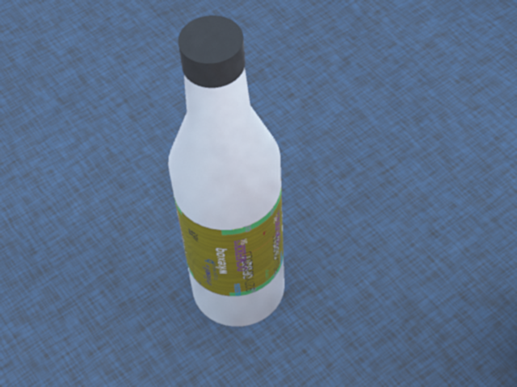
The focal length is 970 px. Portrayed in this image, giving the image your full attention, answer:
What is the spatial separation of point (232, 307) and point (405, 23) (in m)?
0.292

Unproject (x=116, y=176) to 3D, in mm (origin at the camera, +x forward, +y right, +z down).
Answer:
(689, -100, -12)

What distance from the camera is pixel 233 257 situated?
1.796ft

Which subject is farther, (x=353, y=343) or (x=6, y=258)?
(x=6, y=258)

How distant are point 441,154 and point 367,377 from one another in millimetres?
180

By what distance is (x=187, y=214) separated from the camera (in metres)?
0.526

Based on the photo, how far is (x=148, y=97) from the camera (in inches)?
28.68

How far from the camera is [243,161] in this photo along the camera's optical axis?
49.2 cm

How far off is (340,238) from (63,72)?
256 millimetres

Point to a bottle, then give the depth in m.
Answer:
(226,181), 0.495 m

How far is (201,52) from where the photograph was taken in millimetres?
440

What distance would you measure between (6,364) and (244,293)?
0.521 feet

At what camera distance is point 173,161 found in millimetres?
512

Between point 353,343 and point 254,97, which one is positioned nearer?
point 353,343

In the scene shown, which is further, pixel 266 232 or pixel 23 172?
pixel 23 172

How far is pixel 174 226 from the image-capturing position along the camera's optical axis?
0.663 metres

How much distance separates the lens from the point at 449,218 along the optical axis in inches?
25.91

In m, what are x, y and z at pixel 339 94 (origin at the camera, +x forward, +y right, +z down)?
(0.723, 0.060, -0.074)
